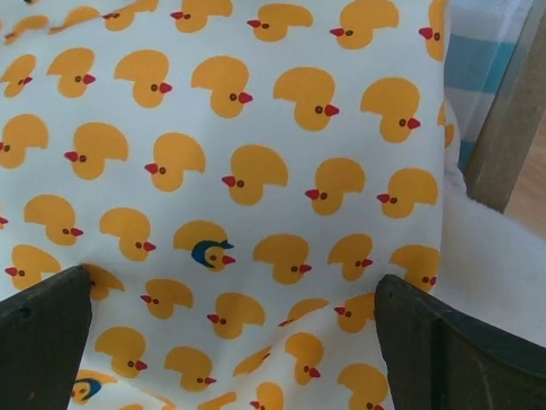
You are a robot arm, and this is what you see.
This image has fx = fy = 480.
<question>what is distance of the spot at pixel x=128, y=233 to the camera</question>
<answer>About 139 millimeters</answer>
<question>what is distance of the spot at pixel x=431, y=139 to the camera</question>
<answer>About 137 millimeters</answer>
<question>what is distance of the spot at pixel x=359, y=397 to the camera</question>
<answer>About 145 millimeters</answer>
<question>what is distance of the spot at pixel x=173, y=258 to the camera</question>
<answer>About 141 millimeters</answer>
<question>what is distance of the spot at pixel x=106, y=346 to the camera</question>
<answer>About 149 millimeters</answer>
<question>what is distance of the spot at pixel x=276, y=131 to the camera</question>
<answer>About 136 millimeters</answer>
